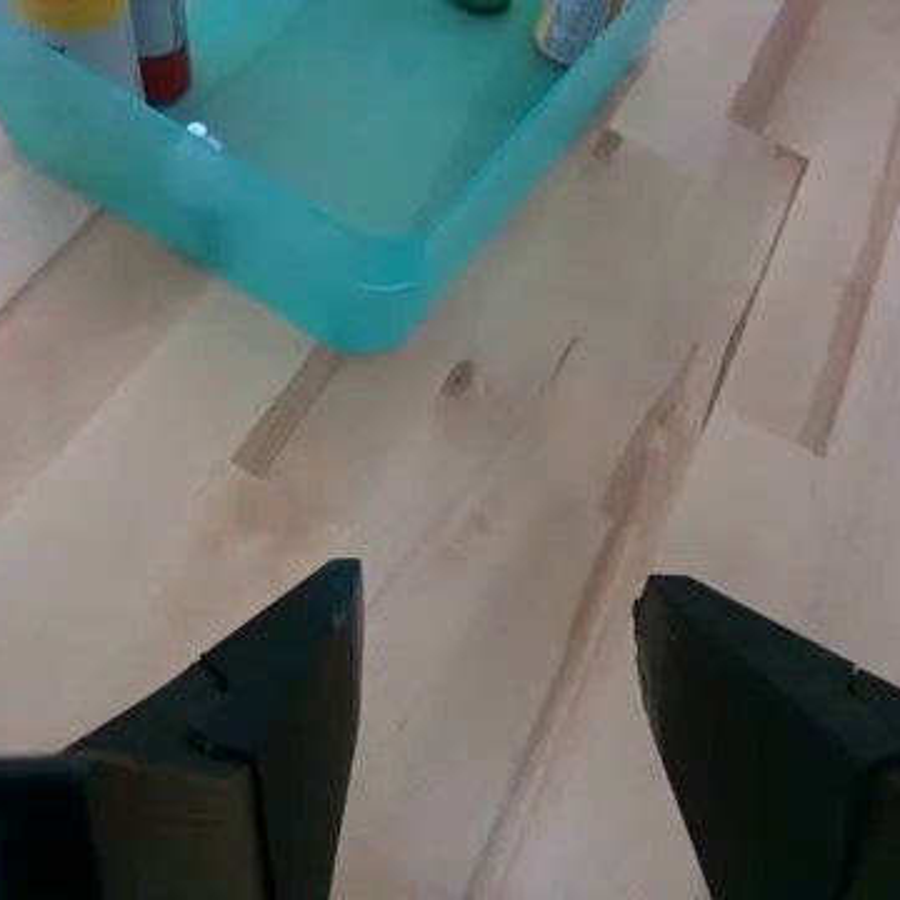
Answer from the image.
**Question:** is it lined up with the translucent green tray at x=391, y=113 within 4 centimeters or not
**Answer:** no

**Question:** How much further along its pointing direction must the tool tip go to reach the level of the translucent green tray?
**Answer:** 26.7 centimeters

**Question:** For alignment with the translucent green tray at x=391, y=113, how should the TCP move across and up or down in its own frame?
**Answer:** 2.9 centimeters to the left / 7.5 centimeters up

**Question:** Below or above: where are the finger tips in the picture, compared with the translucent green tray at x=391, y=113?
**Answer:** below

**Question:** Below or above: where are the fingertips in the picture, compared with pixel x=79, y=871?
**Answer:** above

